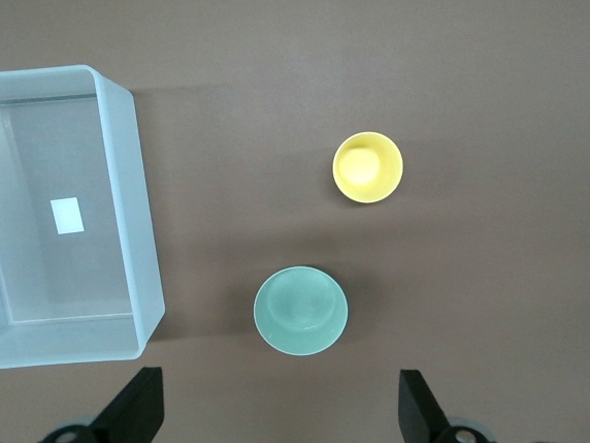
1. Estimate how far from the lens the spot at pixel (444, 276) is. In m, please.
0.540 m.
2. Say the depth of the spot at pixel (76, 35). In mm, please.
498 mm.
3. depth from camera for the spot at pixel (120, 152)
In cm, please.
44.9 cm.
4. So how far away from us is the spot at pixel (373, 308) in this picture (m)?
0.552 m.
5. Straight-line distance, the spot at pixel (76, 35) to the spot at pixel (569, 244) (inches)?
27.3 in.
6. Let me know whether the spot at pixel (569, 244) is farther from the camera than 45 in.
No.
